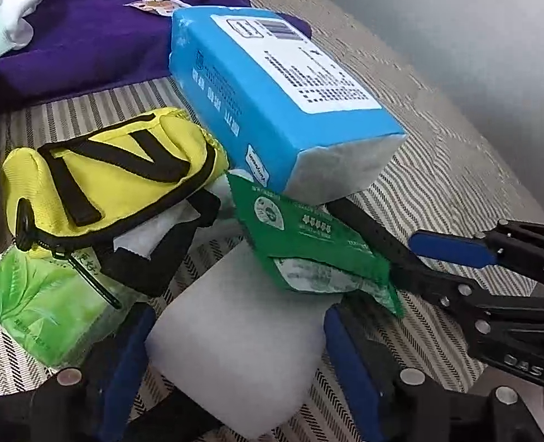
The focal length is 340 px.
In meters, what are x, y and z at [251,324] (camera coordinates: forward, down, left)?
(0.110, 0.034, 0.006)

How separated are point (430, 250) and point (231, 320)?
156 millimetres

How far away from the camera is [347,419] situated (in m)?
0.142

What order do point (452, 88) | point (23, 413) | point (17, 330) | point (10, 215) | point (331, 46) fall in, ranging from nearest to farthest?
point (23, 413) < point (17, 330) < point (10, 215) < point (331, 46) < point (452, 88)

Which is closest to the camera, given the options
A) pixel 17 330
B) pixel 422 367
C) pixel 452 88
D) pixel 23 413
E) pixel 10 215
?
pixel 23 413

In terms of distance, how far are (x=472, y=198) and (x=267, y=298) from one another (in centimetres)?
26.1

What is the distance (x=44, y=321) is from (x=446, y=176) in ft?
1.042

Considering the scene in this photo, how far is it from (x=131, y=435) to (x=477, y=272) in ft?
0.826

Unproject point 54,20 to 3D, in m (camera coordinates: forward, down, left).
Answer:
(0.249, -0.204, 0.213)

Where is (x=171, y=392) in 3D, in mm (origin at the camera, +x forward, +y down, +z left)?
(125, 72, 40)

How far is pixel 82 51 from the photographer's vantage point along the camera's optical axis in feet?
0.601

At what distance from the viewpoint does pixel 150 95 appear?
0.227 metres

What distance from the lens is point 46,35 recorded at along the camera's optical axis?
0.231 m

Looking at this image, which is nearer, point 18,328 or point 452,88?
point 18,328

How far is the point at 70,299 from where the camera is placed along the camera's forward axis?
107mm

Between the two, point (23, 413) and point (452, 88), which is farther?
point (452, 88)

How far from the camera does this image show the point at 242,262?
12.5 centimetres

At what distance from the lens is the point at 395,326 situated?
0.180 metres

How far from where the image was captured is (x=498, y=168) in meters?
0.357

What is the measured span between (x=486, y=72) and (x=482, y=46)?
0.152 ft

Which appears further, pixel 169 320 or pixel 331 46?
pixel 331 46

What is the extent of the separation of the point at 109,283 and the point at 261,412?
7.2cm

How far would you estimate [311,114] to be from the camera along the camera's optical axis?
6.27 inches
